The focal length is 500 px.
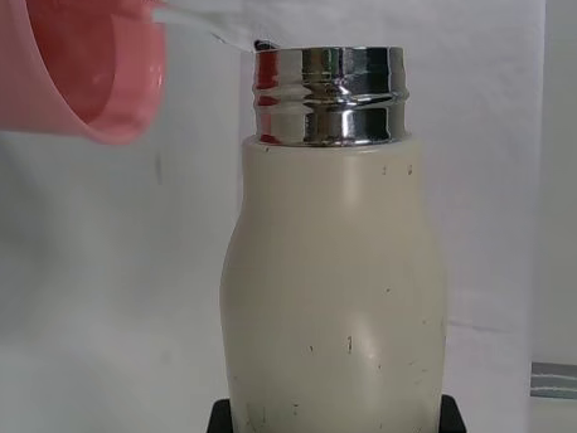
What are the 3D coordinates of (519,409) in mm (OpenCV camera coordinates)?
(243, 204, 495)

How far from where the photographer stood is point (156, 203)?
34.5 centimetres

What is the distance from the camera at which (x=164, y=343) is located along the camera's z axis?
0.352 meters

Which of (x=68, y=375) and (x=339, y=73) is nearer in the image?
(x=339, y=73)

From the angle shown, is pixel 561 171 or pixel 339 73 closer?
pixel 339 73

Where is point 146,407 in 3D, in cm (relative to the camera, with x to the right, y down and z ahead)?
(-9.4, 12.7, 32.7)

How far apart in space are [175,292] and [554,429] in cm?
63.7

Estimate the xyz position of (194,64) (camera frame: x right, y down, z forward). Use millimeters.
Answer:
(-74, -120, 409)

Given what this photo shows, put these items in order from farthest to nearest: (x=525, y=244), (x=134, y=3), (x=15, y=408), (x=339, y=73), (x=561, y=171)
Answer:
(x=561, y=171)
(x=525, y=244)
(x=15, y=408)
(x=134, y=3)
(x=339, y=73)

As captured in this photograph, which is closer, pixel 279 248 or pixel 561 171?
pixel 279 248

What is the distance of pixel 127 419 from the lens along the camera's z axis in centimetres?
30.4

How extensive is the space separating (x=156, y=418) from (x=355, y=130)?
295 millimetres

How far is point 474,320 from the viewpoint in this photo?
1.655 ft

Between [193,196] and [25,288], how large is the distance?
0.187 metres

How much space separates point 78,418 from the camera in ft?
0.852

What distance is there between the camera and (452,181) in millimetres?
516

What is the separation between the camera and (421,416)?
0.134 metres

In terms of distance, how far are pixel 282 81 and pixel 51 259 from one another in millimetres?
177

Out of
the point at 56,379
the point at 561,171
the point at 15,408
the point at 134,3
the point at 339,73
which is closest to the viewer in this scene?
the point at 339,73

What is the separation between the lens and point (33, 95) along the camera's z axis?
0.127 metres

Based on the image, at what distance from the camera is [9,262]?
0.220m

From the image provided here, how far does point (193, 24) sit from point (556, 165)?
1.854 feet

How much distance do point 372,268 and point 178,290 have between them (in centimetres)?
28.1
